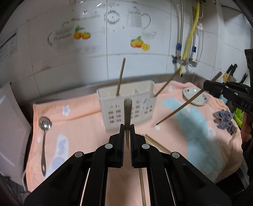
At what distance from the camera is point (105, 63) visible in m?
0.37

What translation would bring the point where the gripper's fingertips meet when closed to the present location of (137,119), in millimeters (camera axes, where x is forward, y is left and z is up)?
(204, -34, -24)

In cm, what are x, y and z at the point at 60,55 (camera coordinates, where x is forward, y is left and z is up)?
(27.0, 24.9, 17.6)

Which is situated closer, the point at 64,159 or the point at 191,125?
the point at 64,159

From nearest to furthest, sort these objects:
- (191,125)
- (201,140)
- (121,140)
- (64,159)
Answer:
1. (121,140)
2. (64,159)
3. (201,140)
4. (191,125)

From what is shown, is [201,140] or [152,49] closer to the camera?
[201,140]

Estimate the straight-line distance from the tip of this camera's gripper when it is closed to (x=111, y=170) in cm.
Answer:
17.6

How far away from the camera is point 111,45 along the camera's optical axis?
332mm

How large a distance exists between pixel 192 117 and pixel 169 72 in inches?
11.60

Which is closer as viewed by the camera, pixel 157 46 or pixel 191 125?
pixel 191 125

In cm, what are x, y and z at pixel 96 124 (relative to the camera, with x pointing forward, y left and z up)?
(35.2, 11.8, -8.4)

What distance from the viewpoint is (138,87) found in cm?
33.9

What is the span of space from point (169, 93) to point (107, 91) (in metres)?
0.40

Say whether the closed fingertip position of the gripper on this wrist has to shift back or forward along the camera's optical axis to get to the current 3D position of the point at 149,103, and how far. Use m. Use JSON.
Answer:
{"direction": "forward", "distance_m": 0.187}

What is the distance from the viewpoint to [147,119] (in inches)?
14.41

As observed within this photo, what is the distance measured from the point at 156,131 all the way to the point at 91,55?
0.38 meters

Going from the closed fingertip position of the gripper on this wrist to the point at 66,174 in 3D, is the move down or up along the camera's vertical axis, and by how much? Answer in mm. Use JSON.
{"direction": "down", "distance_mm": 17}

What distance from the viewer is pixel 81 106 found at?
37.3cm

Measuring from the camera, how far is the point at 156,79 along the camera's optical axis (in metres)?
0.48

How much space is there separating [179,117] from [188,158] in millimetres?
198

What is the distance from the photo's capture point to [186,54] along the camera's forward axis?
0.47m

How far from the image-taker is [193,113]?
1.334ft

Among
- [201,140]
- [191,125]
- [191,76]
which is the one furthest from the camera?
[191,76]

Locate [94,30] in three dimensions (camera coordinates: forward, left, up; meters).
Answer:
(0.271, 0.121, 0.265)

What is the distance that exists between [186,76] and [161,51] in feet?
0.91

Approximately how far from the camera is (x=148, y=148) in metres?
0.08

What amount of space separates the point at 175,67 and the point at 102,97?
18.75 inches
